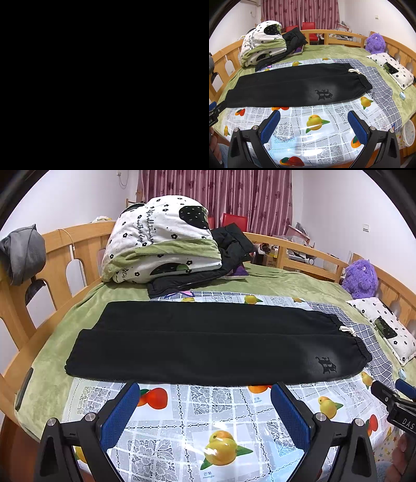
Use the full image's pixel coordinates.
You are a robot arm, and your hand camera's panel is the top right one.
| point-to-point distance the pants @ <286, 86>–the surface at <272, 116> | 29.8 cm |
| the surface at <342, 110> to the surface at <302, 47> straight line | 81.4 cm |
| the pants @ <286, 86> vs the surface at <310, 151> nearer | the surface at <310, 151> |
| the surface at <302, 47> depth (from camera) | 83.5 cm |
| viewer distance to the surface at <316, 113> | 29.2 cm |
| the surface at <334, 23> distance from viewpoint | 179.0 cm |
